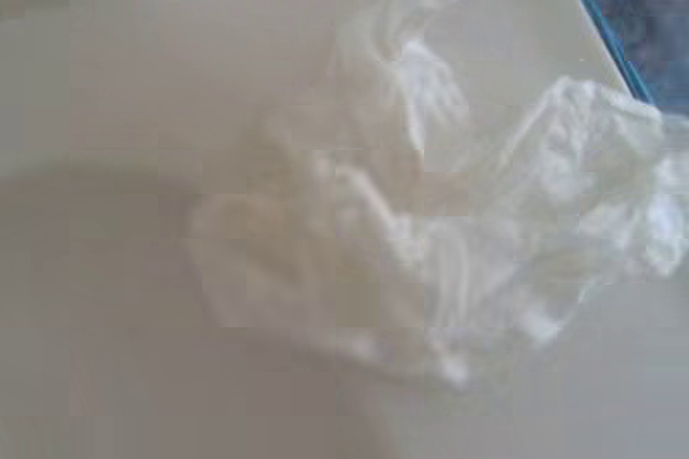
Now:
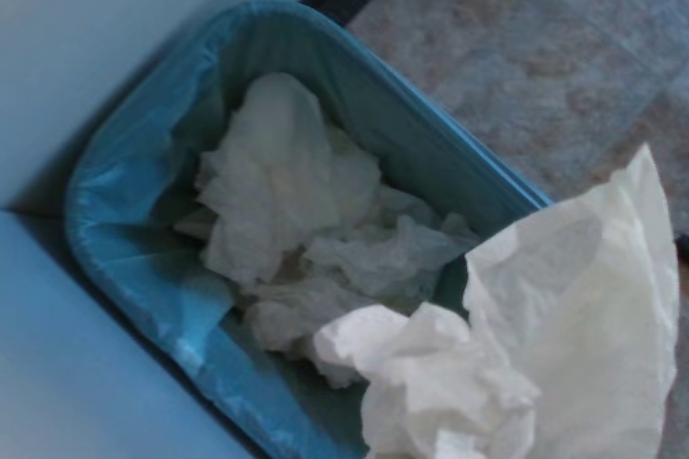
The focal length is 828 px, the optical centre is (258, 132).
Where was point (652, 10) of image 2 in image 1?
out of view
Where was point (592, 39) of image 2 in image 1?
out of view
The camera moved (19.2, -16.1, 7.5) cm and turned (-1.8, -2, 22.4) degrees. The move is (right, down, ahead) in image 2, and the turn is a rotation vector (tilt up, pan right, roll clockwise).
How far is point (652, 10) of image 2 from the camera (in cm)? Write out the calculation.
In image 1: out of view, so can't triangulate
Depth by eye: about 104.5 cm
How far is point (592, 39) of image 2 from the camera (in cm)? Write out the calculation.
In image 1: out of view, so can't triangulate
Depth by eye: about 104.0 cm
